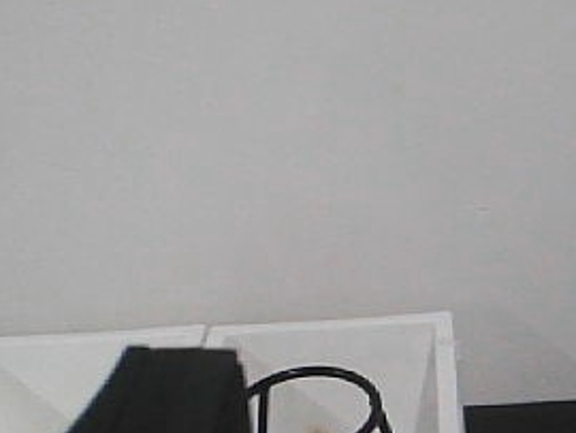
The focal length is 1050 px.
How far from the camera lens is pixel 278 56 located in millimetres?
683

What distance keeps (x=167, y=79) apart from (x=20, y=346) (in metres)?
0.19

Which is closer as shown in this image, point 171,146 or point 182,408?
point 182,408

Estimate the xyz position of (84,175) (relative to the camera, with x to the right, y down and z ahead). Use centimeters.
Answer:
(-13.5, -2.8, 73.5)

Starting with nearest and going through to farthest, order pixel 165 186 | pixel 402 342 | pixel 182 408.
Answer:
pixel 182 408 → pixel 402 342 → pixel 165 186

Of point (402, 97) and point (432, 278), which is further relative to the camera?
point (432, 278)

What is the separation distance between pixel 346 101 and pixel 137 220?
6.62 inches

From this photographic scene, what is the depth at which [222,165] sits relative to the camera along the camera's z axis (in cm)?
71.9

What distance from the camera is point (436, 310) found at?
0.74 metres

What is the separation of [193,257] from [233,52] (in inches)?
5.97

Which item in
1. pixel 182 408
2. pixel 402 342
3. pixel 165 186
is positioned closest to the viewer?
pixel 182 408

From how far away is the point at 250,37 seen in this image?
68.0 centimetres

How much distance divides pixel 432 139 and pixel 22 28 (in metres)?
0.27

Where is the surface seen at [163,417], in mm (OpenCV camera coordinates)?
(-11, 18, 102)

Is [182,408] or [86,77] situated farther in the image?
[86,77]

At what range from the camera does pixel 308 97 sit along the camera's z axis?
0.69 meters

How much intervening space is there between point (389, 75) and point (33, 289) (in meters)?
0.29

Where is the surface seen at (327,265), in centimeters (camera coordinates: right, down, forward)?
(2.7, 3.4, 74.1)

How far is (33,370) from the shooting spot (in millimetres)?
720

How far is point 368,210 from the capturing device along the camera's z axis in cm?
71.9

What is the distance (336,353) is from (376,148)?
13.6cm

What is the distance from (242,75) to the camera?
2.268 feet

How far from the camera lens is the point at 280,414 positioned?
0.61 metres
